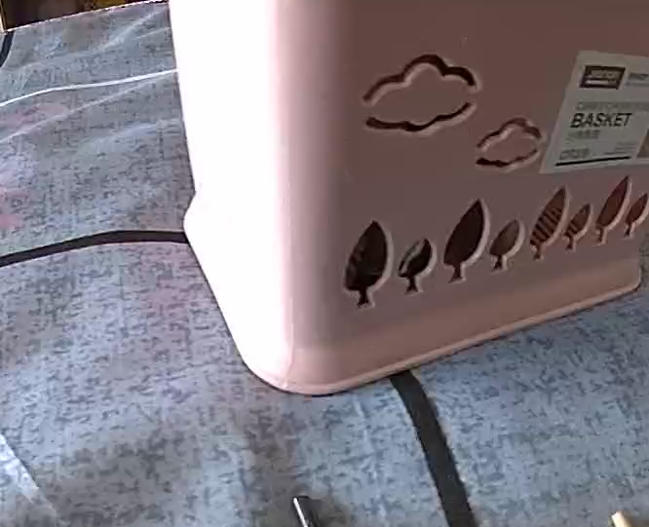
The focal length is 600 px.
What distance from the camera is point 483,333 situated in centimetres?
16.8

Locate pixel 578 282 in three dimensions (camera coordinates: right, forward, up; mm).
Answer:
(80, 179, -3)

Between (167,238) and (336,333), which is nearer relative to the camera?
(336,333)

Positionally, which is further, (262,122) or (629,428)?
(629,428)

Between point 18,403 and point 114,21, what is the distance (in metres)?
0.324

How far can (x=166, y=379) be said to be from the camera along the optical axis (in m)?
0.151

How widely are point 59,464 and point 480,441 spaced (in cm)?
10.4

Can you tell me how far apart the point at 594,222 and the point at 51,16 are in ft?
4.438

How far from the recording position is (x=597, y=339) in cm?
16.8

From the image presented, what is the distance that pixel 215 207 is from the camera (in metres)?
0.166

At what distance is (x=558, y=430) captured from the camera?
14.3cm

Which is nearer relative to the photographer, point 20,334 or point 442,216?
point 442,216

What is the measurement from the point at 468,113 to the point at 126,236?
12.4cm

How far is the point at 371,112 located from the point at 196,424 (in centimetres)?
8.3

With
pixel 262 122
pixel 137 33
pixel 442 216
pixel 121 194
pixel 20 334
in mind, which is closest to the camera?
pixel 262 122

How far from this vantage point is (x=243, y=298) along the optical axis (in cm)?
15.8

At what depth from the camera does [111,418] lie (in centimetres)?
13.9

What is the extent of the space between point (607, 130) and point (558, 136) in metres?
0.018

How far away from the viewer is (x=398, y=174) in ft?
0.405

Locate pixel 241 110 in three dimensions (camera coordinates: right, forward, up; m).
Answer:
(-0.016, 0.117, 0.031)

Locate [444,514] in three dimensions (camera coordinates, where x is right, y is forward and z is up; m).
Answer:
(0.027, 0.124, -0.056)

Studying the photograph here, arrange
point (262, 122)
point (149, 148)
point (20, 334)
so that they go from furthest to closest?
point (149, 148) → point (20, 334) → point (262, 122)

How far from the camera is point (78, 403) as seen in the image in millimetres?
143
